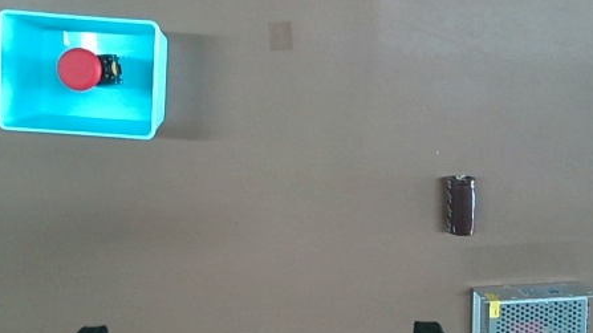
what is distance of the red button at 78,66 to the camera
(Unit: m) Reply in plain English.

The z-distance from the camera to the red button at 78,66 is 0.452 metres.

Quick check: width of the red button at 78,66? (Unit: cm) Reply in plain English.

To grasp the red button at 78,66, the gripper must open about 3.8 centimetres.

